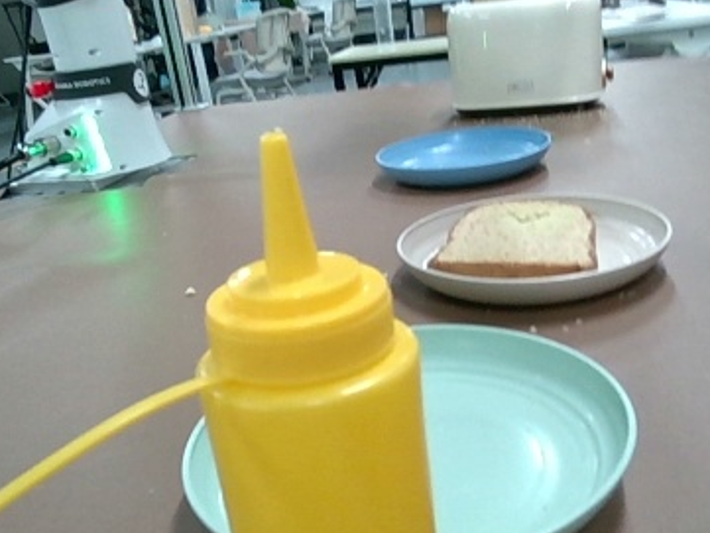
Comparing the point at column 565, row 217 with the point at column 471, row 81, the object at greater depth is the point at column 471, row 81.
Seen from the camera, the point at column 659, row 504 lies at a depth of 29.5 cm.
From the lens, the point at column 10, row 238 is about 83.9 cm away.
The vector from the point at column 42, row 451 to the point at column 565, row 217 has a length of 40.5 cm.
A straight line from the point at column 471, row 81 to the point at column 10, row 238 would be 70.7 cm long.
